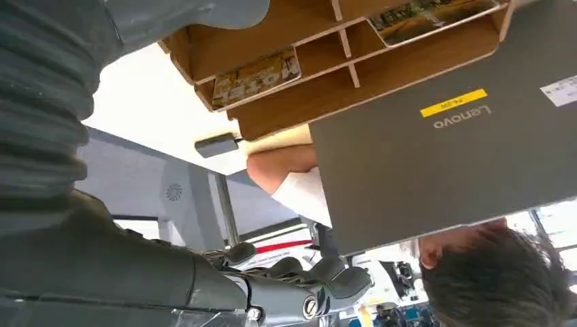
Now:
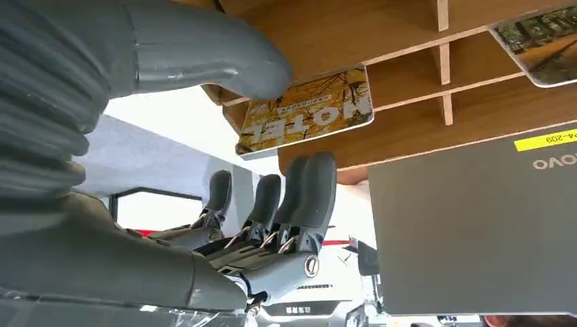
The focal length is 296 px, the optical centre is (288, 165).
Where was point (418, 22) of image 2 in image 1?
[324, 16]
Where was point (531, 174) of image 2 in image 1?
[432, 132]
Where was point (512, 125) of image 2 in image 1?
[398, 82]
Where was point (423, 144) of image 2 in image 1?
[342, 102]
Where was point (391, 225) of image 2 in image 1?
[337, 187]
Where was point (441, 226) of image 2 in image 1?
[375, 181]
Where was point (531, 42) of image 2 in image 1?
[386, 24]
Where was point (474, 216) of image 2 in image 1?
[397, 170]
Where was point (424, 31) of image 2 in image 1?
[328, 21]
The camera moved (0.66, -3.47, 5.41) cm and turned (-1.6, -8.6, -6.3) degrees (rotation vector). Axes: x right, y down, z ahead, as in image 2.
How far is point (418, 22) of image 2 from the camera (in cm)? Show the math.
In image 1: (324, 16)
Lens distortion: small
With the camera's turn undone = (324, 16) rotated by (1.6, 8.6, 6.3) degrees = (389, 8)
Disparity in x = 389 - 418 = -29 px
Pixels from centre = 389 - 288 = 101 px
Depth = (focal length * move right - pixels from centre * move ahead) / disparity = (296 * 0.66 - 101 * 5.41) / (-29) = (195.36 - 546.41) / (-29) = -351.05 / (-29) = 12.1 cm
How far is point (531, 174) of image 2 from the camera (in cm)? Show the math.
In image 1: (432, 132)
Lens distortion: small
With the camera's turn undone = (432, 132) rotated by (1.6, 8.6, 6.3) degrees = (496, 140)
Disparity in x = 496 - 531 = -35 px
Pixels from centre = 496 - 288 = 208 px
Depth = (focal length * move right - pixels from centre * move ahead) / disparity = (296 * 0.66 - 208 * 5.41) / (-35) = (195.36 - 1125.28) / (-35) = -929.92 / (-35) = 26.6 cm
